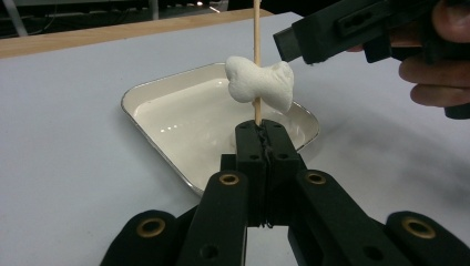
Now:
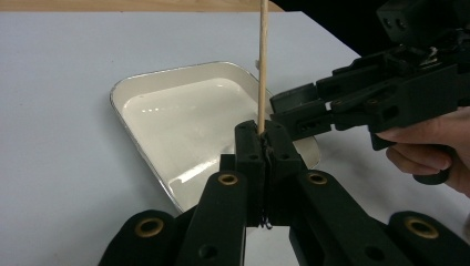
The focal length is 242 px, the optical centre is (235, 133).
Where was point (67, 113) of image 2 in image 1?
[87, 124]
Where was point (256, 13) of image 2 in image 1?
[248, 20]
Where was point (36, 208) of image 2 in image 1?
[70, 200]
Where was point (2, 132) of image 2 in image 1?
[37, 144]
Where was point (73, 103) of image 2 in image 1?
[92, 115]
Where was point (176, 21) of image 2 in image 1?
[174, 38]
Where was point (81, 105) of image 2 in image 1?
[99, 116]
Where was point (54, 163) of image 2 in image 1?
[81, 164]
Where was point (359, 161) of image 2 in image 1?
[364, 133]
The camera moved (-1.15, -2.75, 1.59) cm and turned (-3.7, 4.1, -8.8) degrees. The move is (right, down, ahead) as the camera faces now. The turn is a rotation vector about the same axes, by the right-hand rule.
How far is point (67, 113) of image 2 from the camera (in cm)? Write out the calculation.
In image 1: (87, 124)
Lens distortion: small
With the camera's turn undone = (87, 124) rotated by (3.7, -4.1, 8.8) degrees = (65, 82)
Disparity in y = 82 - 113 = -31 px
Pixels from centre = 82 - 133 = -51 px
Depth = (focal length * move down - pixels from centre * move ahead) / disparity = (242 * (-2.75) - (-51) * 1.59) / (-31) = (-665.5 - (-81.09)) / (-31) = -584.41 / (-31) = 18.9 cm
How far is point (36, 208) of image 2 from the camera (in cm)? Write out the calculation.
In image 1: (70, 200)
Lens distortion: small
With the camera's turn undone = (70, 200) rotated by (3.7, -4.1, 8.8) degrees = (38, 158)
Disparity in y = 158 - 208 = -50 px
Pixels from centre = 158 - 133 = 25 px
Depth = (focal length * move down - pixels from centre * move ahead) / disparity = (242 * (-2.75) - 25 * 1.59) / (-50) = (-665.5 - 39.75) / (-50) = -705.25 / (-50) = 14.1 cm
